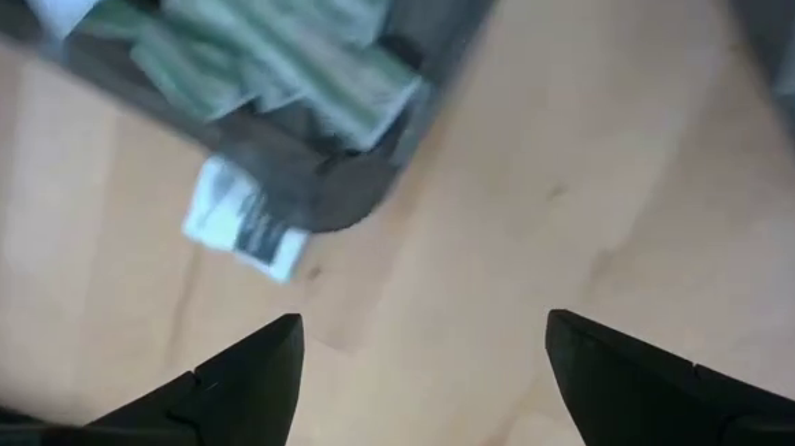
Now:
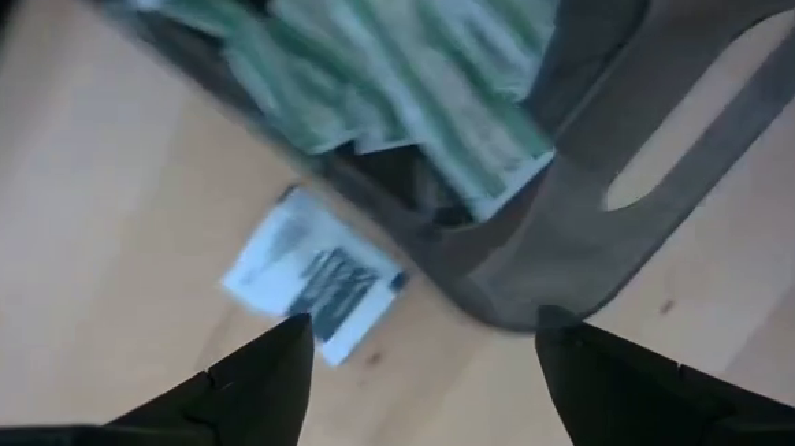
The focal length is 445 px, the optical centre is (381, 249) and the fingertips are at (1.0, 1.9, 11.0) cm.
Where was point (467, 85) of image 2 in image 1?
[328, 40]
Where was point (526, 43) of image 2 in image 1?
out of view
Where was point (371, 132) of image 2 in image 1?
[267, 92]
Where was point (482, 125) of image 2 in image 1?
[350, 70]
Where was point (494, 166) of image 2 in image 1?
[368, 102]
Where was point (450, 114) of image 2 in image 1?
[322, 66]
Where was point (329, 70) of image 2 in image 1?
[225, 48]
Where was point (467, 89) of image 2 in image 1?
[329, 44]
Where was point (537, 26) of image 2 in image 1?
out of view
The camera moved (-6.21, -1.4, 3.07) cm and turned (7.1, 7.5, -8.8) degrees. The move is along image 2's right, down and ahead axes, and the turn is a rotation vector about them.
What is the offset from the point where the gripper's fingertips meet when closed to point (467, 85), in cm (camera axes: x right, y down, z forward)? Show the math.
Same point in image 1: (328, 40)
Lens distortion: small
Without the rotation = (328, 40) rotated by (-7.1, -7.5, 8.8) degrees = (300, 91)
Shift in x = 300 - 467 = -167 px
Pixels from centre = 300 - 381 = -81 px
Depth = (focal length · move right - pixels from centre · move ahead) / shift = (445 · (-6.21) - (-81) · 3.07) / (-167) = (-2763.45 - (-248.67)) / (-167) = -2514.78 / (-167) = 15.1 cm
Right of the camera = (x - centre x) · depth / focal length = (467 - 381) · 15.1 / 445 = 2.9 cm
Down from the camera = (y - centre y) · depth / focal length = (85 - 249) · 15.1 / 445 = -5.6 cm
Offset = (right, down, depth) - fingertips = (2.9, -5.6, 15.1) - (1.0, 1.9, 11.0) = (1.9, -7.5, 4.1) cm
Is that point where the fingertips would close? no
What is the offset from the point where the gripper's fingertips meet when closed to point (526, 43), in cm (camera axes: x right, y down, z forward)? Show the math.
Same point in image 1: out of view, so can't triangulate
Depth ≈ 15.1 cm
Right of the camera = (x - centre x) · depth / focal length = (526 - 381) · 15.1 / 445 = 4.9 cm
Down from the camera = (y - centre y) · depth / focal length = (43 - 249) · 15.1 / 445 = -7.0 cm
Offset = (right, down, depth) - fingertips = (4.9, -7.0, 15.1) - (1.0, 1.9, 11.0) = (3.9, -8.9, 4.1) cm
Is that point where the fingertips would close? no
